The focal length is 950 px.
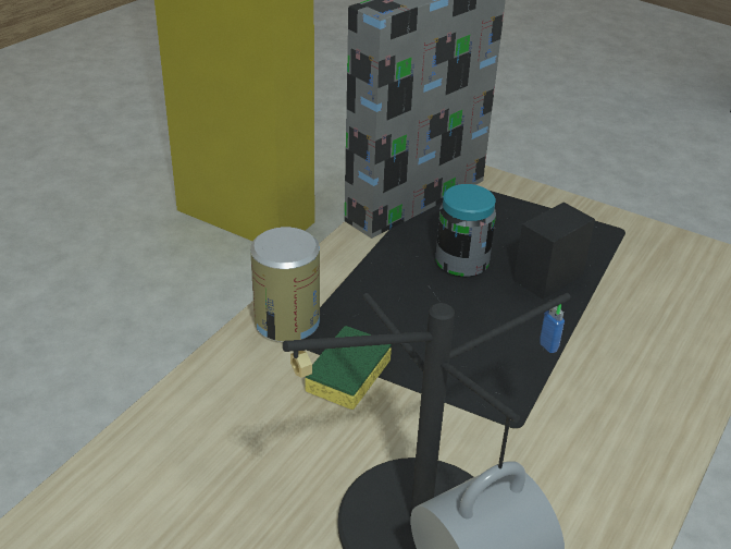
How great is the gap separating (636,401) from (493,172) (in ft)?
1.525

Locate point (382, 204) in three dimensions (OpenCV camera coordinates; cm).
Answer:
(2.1, -8.9, 120.0)

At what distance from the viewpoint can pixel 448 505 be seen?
2.371ft

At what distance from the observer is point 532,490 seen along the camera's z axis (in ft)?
2.398

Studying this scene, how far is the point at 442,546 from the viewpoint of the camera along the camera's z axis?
28.54 inches

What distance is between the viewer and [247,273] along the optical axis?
103.82 inches

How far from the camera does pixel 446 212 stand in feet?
3.681

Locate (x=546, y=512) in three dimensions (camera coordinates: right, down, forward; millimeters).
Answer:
(138, 181, 724)

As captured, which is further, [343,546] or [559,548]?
[343,546]

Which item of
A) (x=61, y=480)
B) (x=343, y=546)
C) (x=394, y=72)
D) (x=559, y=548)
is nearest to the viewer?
(x=559, y=548)

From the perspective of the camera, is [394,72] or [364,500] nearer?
[364,500]

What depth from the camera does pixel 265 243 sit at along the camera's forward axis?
3.330ft

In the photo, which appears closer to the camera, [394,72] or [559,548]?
[559,548]

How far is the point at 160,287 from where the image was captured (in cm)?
257.9

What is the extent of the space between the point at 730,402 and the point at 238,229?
1.930 meters

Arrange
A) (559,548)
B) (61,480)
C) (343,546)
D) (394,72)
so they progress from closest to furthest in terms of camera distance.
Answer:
(559,548)
(343,546)
(61,480)
(394,72)

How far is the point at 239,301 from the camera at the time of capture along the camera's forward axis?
2.541m

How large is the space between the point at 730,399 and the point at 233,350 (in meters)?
0.533

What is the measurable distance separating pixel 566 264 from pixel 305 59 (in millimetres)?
1518

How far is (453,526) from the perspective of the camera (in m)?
0.706

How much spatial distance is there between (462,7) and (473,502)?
64.6 cm

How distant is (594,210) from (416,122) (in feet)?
0.955

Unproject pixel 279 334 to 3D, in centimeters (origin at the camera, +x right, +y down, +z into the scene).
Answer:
(-9.5, 6.6, 104.4)
